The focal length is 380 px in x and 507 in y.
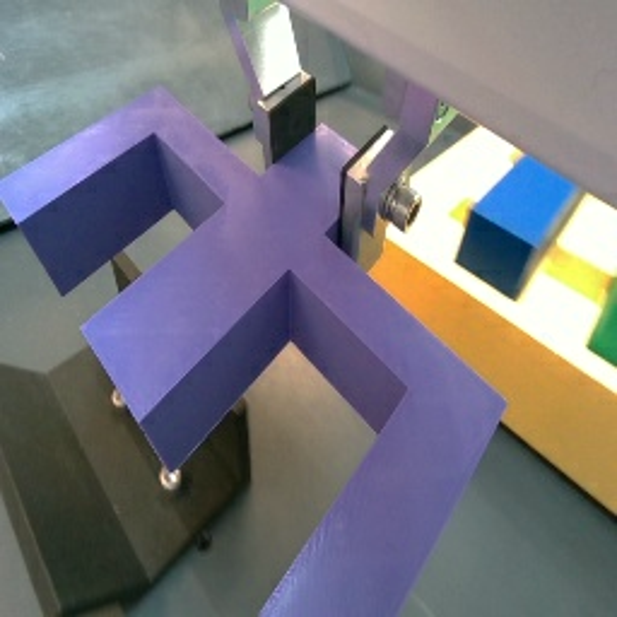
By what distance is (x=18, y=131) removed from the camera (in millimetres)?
315

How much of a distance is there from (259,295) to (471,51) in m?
0.074

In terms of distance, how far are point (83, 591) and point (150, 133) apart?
0.133 metres

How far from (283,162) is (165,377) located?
7.6 cm

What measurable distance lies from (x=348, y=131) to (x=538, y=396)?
13.25 inches

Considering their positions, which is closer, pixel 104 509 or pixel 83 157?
pixel 83 157

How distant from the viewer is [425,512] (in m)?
0.089

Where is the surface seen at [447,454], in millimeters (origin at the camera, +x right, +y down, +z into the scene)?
(37, 28, 95)

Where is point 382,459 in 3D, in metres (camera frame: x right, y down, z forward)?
(0.020, 0.028, 0.094)

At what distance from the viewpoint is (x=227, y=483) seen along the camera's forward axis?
0.187 metres

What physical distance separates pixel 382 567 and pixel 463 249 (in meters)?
0.166

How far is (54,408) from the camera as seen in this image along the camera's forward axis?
0.657ft

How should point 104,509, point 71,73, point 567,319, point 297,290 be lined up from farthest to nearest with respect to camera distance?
point 71,73
point 567,319
point 104,509
point 297,290

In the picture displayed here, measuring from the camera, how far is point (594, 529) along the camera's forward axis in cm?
18.9

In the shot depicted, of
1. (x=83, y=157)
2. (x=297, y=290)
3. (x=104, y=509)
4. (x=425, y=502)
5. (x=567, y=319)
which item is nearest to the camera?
(x=425, y=502)

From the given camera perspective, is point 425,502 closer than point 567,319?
Yes

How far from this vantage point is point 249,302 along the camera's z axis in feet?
0.377

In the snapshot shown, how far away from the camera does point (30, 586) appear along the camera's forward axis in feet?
0.533

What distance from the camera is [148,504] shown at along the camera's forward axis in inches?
7.03

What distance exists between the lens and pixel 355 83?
54.9 cm

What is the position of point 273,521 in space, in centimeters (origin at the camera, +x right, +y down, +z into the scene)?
(-1.4, 7.9, 18.4)

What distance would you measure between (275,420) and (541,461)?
5.92 inches
